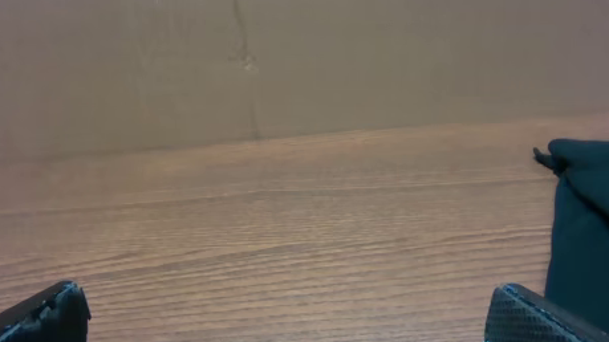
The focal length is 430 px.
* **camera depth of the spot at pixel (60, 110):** 623 millimetres
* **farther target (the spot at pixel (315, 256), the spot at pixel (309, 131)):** the spot at pixel (309, 131)
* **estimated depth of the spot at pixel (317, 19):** 552 millimetres
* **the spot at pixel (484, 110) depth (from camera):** 610 millimetres
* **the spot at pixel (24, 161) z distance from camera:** 669 millimetres
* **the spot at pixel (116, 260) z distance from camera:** 422 millimetres
